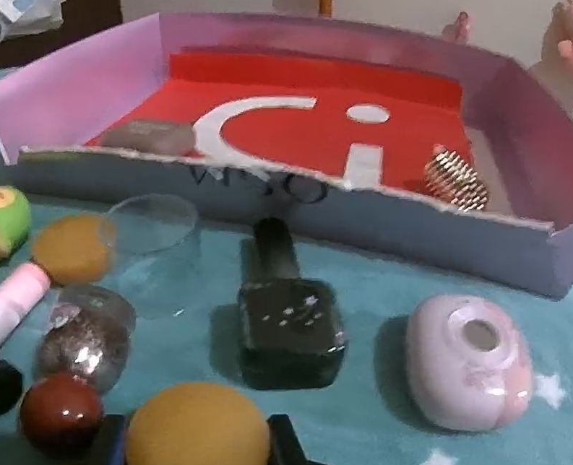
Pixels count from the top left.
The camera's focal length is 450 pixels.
Estimate depth: the surface at (350, 440). Give it in centimeters.

12.7 cm.

Give the pixel coordinates of an orange ball. (Use "absent" if it's out of view.)

(198, 458)

